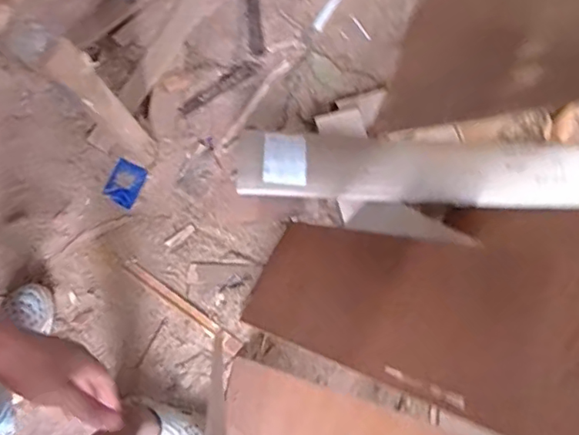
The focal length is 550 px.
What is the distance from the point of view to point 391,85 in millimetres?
1482

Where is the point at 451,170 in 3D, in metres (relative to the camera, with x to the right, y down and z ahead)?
(0.416, -0.122, 1.403)

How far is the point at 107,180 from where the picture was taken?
4.728 ft

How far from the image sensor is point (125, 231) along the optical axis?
56.65 inches

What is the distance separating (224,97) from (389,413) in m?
0.903

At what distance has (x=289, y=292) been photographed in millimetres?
1286

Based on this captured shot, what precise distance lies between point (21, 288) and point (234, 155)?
63.5 cm

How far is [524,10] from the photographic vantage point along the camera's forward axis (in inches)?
49.95

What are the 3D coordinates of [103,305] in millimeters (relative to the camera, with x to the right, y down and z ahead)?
(-481, 228, 1412)

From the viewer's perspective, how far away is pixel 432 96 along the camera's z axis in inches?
52.30

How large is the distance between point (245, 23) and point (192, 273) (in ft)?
2.317

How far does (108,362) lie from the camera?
4.491 feet

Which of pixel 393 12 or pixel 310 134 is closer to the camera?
pixel 310 134

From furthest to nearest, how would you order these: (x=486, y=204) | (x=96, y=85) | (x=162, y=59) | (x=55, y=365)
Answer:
(x=162, y=59) → (x=486, y=204) → (x=96, y=85) → (x=55, y=365)

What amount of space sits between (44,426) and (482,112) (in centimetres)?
125.4

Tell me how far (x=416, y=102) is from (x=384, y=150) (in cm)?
14.6

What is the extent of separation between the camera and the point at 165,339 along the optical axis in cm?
138.3

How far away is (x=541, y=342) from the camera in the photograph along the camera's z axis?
77.9 cm

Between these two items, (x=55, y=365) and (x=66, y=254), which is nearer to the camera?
(x=55, y=365)

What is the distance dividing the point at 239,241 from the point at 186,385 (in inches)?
15.10

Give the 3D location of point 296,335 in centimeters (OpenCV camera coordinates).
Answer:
(1.6, 25.5, 118.6)

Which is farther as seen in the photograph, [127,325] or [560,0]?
[127,325]

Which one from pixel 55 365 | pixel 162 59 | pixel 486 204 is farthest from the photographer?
pixel 162 59
